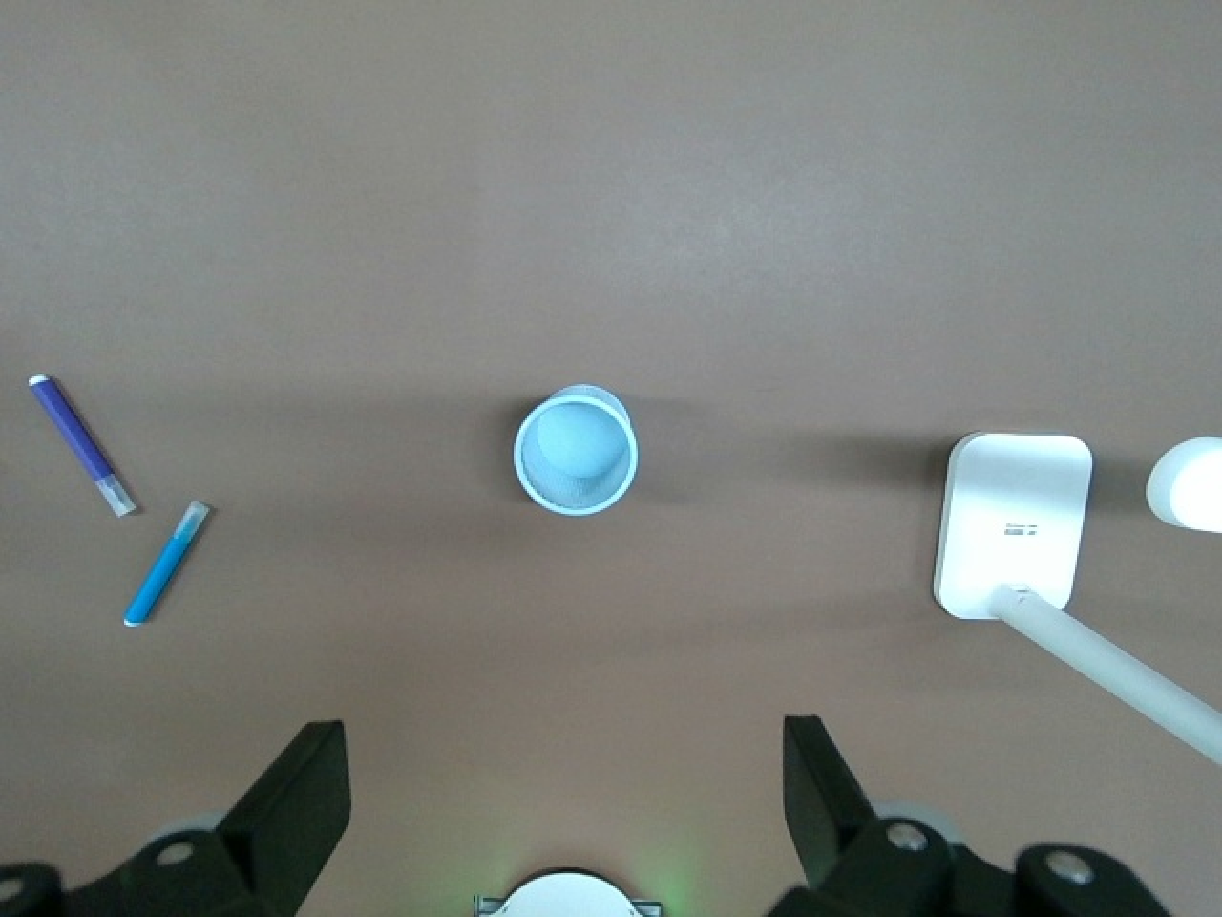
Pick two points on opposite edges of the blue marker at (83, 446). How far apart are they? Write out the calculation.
Physical size ≈ 13.4 cm
Edge pixels: (36, 375), (128, 513)
Size in the image = sqrt((128 - 36)^2 + (513 - 375)^2) = 166 px
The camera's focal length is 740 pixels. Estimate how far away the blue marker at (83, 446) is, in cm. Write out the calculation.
Distance = focal length * physical size / size in the image = 740 * 13.4 / 166 = 59.7 cm
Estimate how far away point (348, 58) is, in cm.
56.7
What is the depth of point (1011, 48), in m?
0.567
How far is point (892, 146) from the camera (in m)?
0.583
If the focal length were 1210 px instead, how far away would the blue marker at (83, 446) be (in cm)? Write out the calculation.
Distance = focal length * physical size / size in the image = 1210 * 13.4 / 166 = 97.7 cm
